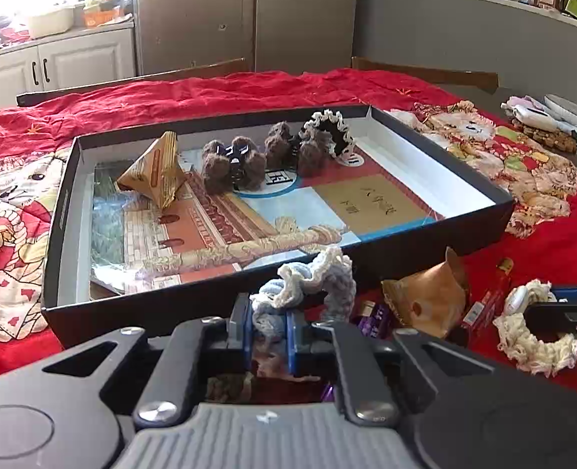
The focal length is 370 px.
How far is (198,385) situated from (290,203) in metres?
0.229

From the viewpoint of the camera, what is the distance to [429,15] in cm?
114.9

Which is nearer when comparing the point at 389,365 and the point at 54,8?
the point at 389,365

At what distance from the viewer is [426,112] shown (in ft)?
1.693

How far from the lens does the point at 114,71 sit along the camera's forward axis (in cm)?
146.3

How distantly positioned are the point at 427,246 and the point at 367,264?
0.048 meters

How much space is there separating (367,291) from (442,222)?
64 millimetres

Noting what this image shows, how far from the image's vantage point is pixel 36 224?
255 mm

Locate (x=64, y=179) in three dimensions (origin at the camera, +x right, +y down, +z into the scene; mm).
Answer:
(-167, -39, 239)

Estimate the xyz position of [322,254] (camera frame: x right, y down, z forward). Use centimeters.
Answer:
(1.4, 0.8, 15.2)

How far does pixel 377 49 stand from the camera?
1455 millimetres

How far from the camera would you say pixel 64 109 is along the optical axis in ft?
1.515

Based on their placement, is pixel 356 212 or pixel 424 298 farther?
pixel 356 212

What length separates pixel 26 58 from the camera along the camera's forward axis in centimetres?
122.9

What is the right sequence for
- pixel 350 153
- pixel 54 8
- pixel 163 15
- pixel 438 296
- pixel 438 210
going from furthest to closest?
pixel 54 8 → pixel 163 15 → pixel 350 153 → pixel 438 210 → pixel 438 296

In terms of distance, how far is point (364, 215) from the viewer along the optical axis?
0.286 m

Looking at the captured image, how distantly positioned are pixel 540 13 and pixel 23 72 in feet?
6.621

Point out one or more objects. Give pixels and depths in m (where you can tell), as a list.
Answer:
- black box (446, 242)
- blue-white scrunchie (311, 277): 0.145 m
- black frilled scrunchie (331, 128): 0.337 m
- gold pyramid packet (155, 172): 0.260 m
